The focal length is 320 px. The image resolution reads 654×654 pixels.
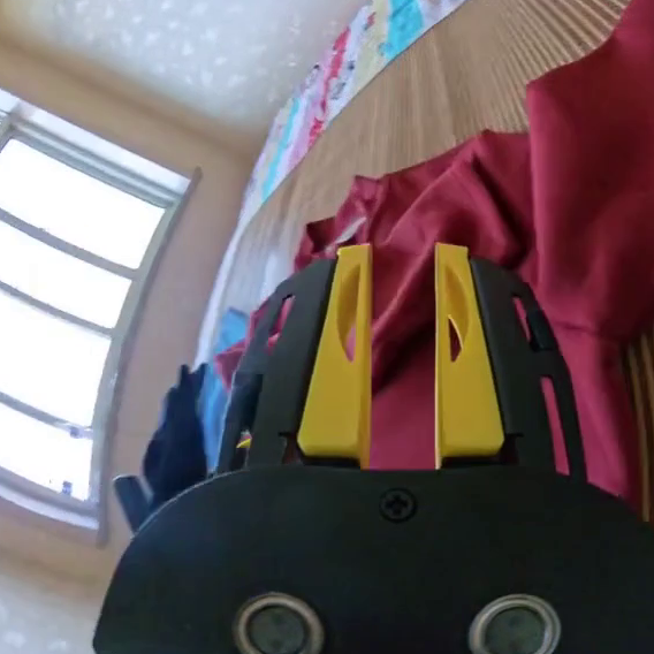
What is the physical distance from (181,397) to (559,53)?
3.273ft

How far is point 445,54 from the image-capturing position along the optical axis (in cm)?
34.5

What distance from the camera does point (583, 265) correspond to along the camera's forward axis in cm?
12.5

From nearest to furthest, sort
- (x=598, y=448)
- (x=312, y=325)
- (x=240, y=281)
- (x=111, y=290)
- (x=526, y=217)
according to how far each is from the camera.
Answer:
1. (x=312, y=325)
2. (x=598, y=448)
3. (x=526, y=217)
4. (x=240, y=281)
5. (x=111, y=290)

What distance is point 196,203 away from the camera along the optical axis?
1799 mm

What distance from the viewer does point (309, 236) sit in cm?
48.0

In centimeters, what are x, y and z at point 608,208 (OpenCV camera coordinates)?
(14.2, -5.4, 11.4)

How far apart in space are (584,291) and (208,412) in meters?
0.781

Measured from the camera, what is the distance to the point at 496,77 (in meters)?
0.243

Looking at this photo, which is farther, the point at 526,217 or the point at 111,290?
the point at 111,290

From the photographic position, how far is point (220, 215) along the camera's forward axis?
1.846m

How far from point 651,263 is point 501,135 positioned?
16.6 centimetres

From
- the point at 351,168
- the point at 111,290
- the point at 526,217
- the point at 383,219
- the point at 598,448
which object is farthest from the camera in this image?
the point at 111,290

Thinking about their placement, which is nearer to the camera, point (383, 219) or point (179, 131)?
point (383, 219)

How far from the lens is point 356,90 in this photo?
2.062 feet

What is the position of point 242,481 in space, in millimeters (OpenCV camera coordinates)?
(-16, 29, 58)

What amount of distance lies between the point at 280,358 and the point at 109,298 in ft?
6.598

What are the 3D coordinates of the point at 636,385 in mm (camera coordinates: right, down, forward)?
(151, 40, 114)

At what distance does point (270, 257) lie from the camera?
751mm

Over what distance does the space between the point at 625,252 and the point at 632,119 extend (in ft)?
0.288

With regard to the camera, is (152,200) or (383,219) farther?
(152,200)

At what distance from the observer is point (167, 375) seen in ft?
5.242
